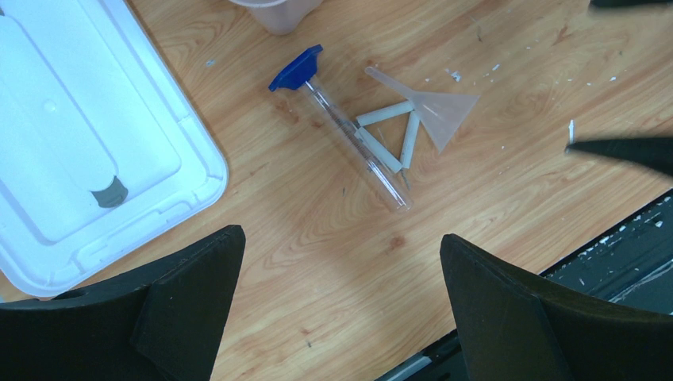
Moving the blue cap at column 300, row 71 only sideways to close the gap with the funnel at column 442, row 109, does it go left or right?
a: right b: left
a: right
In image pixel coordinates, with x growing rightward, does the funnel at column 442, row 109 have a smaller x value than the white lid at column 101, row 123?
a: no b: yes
a: no
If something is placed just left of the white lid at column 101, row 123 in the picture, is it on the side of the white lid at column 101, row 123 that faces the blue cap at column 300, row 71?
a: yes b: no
b: no
